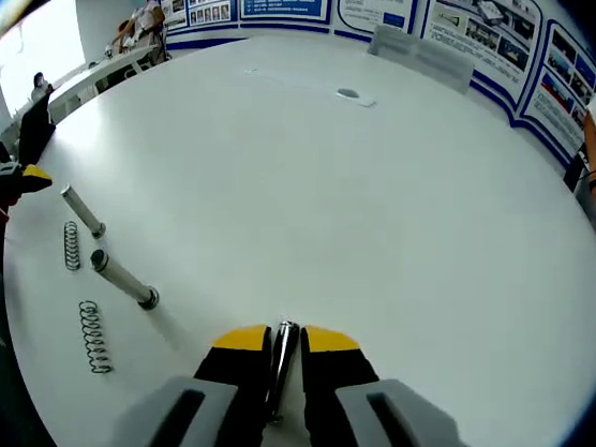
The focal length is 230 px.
**Question:** How far off is point (137,284) from whoever took this picture in m?
**Answer:** 0.104 m

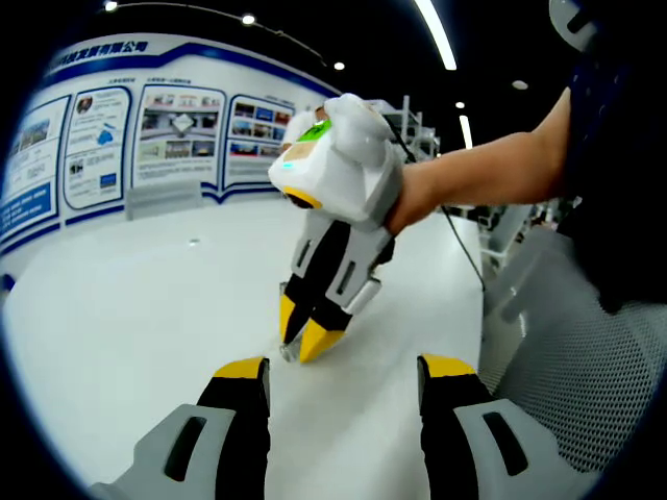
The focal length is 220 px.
**Question:** How far off is point (215,161) from whoever took this picture in m?
**Answer:** 1.866 m

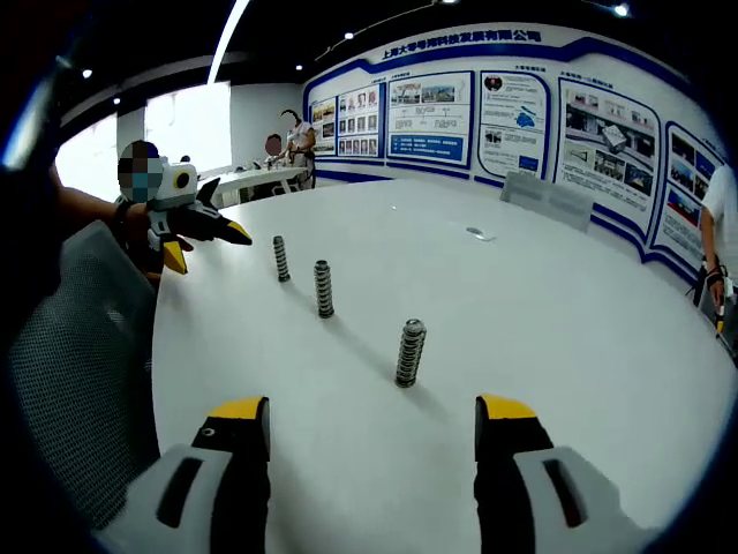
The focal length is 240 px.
**Question:** How far off is point (554,276) from whoever took this picture in m?
**Answer:** 0.338 m

